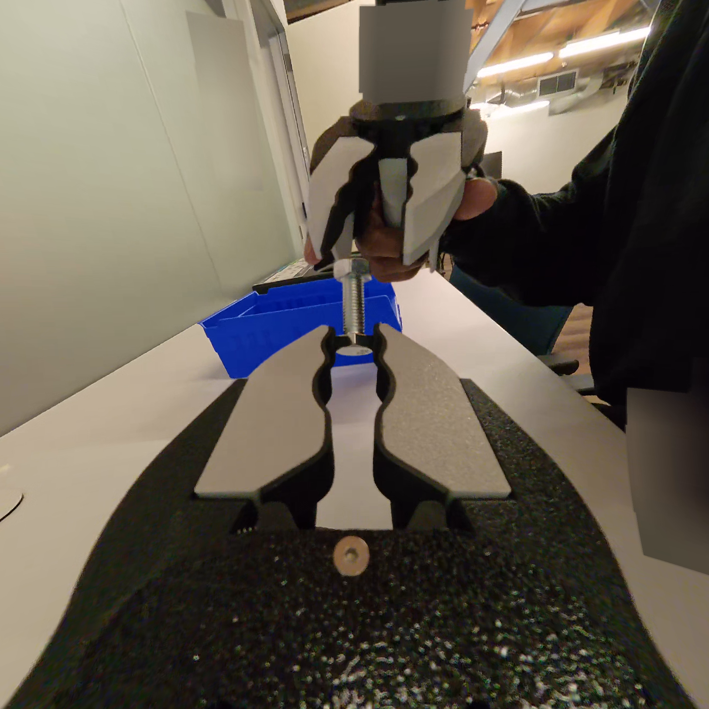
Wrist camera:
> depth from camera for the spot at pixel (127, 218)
About 70.4 centimeters
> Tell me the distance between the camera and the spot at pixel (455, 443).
About 7.5 centimeters
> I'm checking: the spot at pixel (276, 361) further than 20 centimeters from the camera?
No
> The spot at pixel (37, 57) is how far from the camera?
About 55.2 centimeters
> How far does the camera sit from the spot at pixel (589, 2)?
About 376.0 centimeters
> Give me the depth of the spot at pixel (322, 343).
About 11.3 centimeters
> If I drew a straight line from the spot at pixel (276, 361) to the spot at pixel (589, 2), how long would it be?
About 649.5 centimeters
